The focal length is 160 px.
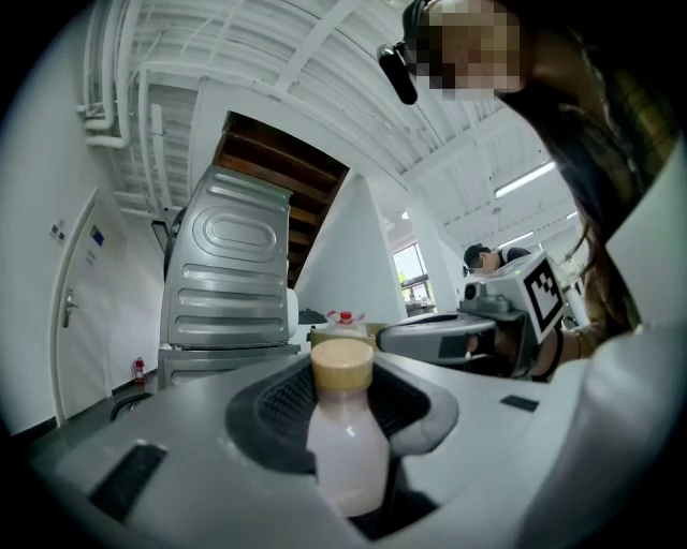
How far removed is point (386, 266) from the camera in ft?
4.055

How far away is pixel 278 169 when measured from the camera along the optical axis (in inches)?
52.62

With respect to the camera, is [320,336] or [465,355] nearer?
[465,355]

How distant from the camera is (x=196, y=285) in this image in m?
0.441

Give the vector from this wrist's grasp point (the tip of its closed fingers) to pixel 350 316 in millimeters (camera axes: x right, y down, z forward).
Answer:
(29, 180, 759)

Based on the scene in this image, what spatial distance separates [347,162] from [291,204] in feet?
2.379

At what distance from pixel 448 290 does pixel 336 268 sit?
1236 millimetres

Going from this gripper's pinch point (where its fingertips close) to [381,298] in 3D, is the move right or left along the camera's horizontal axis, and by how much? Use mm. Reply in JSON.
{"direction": "right", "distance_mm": 289}

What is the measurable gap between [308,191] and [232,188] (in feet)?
3.470

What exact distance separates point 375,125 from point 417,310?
1.846 metres

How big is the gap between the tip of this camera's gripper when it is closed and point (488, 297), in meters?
0.146

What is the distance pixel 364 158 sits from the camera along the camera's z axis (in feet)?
4.339

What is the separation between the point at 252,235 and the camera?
2.088 ft

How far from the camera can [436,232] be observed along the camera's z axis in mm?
1826

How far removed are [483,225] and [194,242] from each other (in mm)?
4777

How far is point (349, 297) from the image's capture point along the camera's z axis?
1.511 meters

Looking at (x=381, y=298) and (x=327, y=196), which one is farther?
(x=327, y=196)

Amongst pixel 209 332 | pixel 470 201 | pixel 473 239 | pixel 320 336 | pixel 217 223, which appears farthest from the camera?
pixel 473 239

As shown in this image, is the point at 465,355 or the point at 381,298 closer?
the point at 465,355

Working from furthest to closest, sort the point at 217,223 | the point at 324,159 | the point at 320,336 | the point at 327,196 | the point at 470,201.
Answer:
the point at 470,201, the point at 327,196, the point at 324,159, the point at 320,336, the point at 217,223

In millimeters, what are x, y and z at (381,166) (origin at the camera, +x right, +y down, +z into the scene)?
(383, -1092, 1433)

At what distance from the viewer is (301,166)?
4.446 feet

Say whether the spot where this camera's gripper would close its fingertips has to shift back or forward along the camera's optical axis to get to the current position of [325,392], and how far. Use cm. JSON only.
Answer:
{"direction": "back", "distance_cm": 3.0}

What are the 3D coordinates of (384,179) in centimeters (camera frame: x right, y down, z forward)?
(45.0, -104.3, 159.4)

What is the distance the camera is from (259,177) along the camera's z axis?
1.225 m

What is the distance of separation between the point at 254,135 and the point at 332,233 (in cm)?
125.3

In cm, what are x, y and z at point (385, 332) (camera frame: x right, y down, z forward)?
(3.9, 5.4, 14.1)
